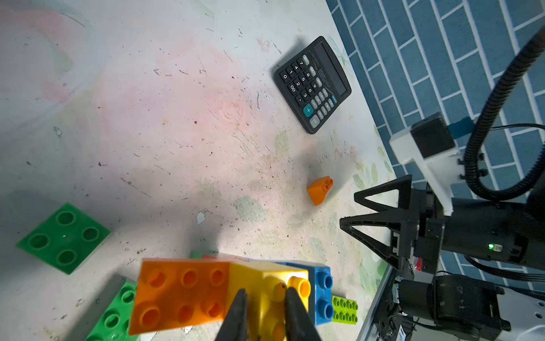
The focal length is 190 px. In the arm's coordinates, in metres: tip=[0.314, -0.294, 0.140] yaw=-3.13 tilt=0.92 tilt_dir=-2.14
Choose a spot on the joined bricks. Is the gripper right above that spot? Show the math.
Joined bricks: pixel (224, 280)
Where the gripper would land: (266, 291)
Gap right in the image ≈ -0.012 m
Gap up in the image ≈ 0.002 m
Image right, in the arm's axes = (cos(yaw), sin(yaw)) = (cos(-3.13), sin(-3.13)) = (-1.000, -0.012)
Image up, in the arm's axes = (-sin(yaw), cos(yaw)) = (0.012, -1.000)
Move = gap right * image right + gap up * image up = -0.012 * (-1.000, -0.012) + 0.002 * (0.012, -1.000) = (0.012, -0.002) m
Target = tip + move = (0.314, -0.294) + (0.012, -0.002) = (0.326, -0.296) m
Distance to move = sqrt(0.012^2 + (-0.002)^2) = 0.012 m
Lined up (within 0.02 m)? 0.012 < 0.02, so yes
